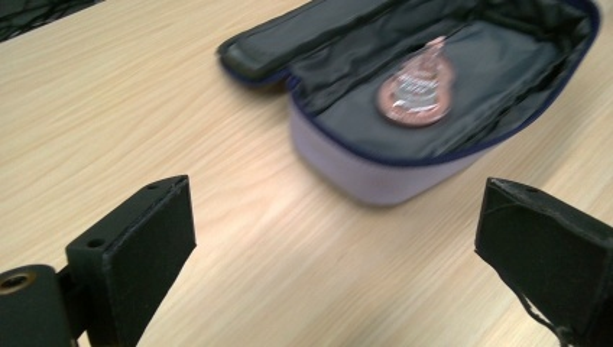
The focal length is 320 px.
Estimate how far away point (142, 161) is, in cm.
23.0
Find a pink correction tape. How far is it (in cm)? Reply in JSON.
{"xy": [415, 90], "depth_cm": 22.1}
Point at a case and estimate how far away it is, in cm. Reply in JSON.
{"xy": [337, 45], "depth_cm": 23.7}
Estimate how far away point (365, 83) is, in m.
0.244
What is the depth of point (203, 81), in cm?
27.4
